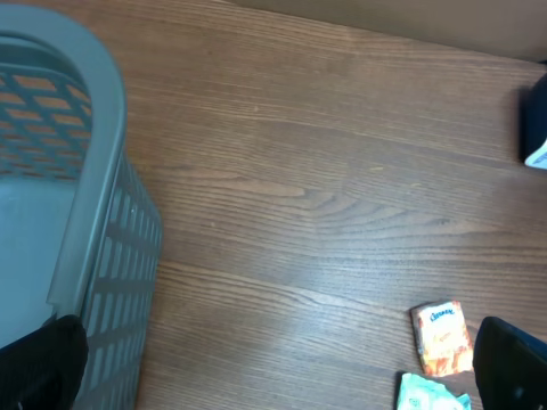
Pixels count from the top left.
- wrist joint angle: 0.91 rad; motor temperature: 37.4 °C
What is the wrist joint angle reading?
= The wrist joint angle reads 0.91 rad.
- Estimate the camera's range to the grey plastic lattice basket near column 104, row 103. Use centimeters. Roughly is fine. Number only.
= 18
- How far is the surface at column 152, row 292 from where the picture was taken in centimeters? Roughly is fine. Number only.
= 42
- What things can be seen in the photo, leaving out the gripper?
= Plastic basket, two small wrapped items, dark object at the edge
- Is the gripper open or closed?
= Open
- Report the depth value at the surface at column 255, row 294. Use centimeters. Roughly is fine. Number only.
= 44
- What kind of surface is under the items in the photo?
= They are on a brown surface with a wood grain.
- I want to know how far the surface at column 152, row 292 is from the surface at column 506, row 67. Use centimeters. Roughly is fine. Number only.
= 57
